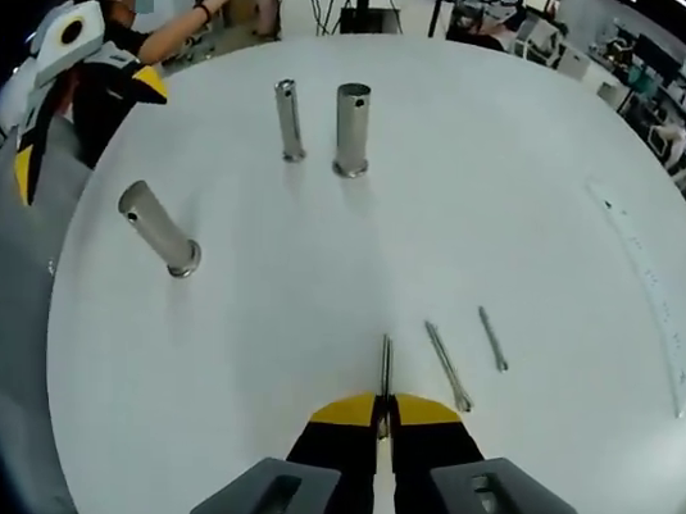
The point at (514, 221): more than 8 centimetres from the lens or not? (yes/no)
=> yes
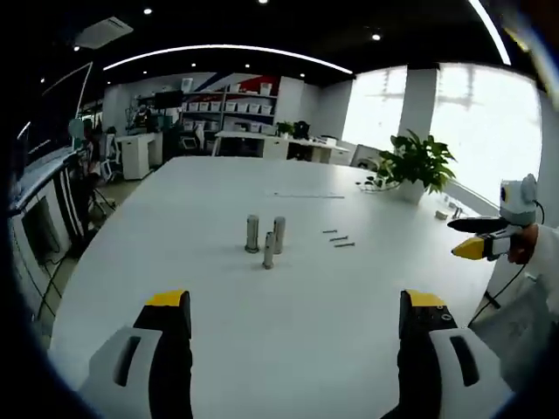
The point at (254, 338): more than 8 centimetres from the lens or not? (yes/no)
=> yes
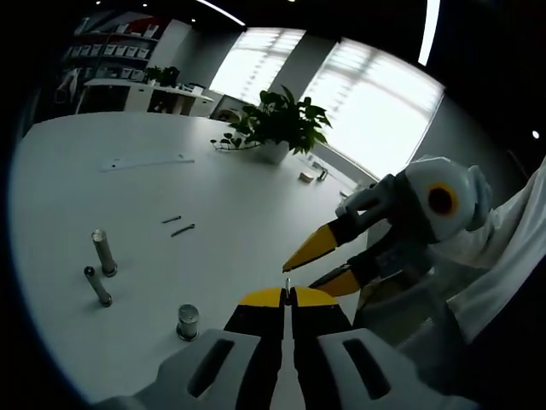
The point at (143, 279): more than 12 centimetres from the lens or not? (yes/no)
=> yes
